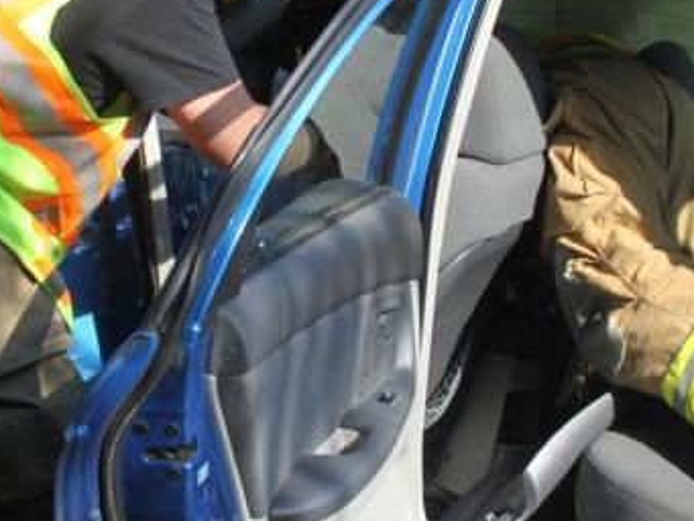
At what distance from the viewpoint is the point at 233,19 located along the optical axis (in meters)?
2.81

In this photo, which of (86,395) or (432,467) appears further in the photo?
(432,467)

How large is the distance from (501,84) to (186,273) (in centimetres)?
100

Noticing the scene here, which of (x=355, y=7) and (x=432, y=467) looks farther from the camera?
(x=432, y=467)

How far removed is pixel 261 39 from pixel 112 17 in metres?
0.83

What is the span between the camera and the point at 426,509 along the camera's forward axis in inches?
107

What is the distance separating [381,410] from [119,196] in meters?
0.76

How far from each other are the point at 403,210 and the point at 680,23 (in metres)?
1.72

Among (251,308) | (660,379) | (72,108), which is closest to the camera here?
(251,308)

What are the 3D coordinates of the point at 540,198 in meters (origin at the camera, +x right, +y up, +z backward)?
(0.38, 0.12, -2.81)

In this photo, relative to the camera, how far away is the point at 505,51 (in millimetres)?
2617

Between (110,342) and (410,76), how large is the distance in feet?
2.58

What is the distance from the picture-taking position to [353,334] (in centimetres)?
202

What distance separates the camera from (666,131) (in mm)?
2818

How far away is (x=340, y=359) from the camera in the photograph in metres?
2.00

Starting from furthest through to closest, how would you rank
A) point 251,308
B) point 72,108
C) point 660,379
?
point 660,379 > point 72,108 > point 251,308

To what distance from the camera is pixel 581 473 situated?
260 centimetres

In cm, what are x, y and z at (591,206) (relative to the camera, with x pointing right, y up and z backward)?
(46, 10, -267)

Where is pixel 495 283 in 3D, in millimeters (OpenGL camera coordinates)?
(302, -47, -2884)

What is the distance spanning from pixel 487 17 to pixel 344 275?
59 centimetres

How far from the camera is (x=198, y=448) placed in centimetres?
174

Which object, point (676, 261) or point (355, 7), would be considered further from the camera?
point (676, 261)

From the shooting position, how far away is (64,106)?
83.0 inches
